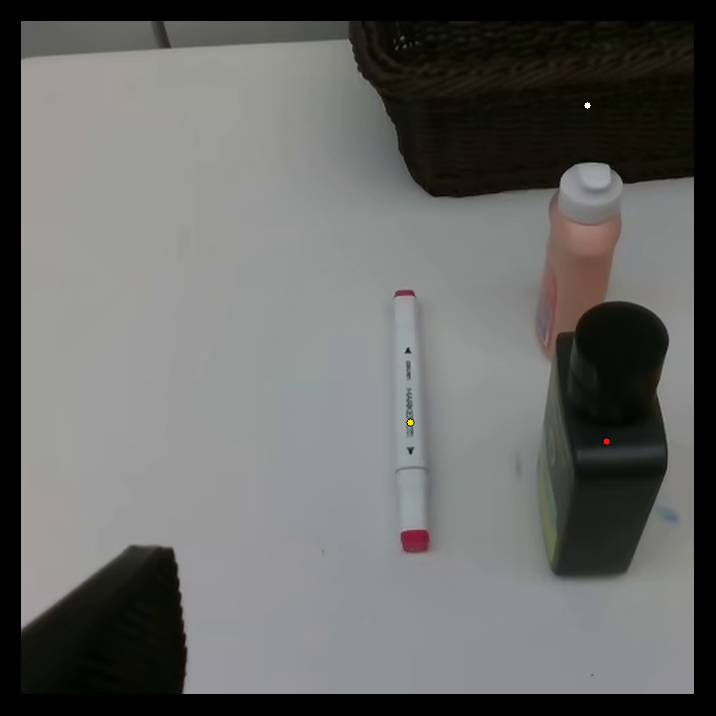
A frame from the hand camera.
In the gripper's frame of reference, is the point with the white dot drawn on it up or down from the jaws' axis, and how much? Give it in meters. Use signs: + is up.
+0.022
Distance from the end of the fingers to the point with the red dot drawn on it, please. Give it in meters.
0.188
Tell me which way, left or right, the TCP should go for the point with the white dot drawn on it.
right
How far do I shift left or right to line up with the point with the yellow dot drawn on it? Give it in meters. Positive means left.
+0.009
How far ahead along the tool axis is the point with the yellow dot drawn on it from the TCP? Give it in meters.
0.268
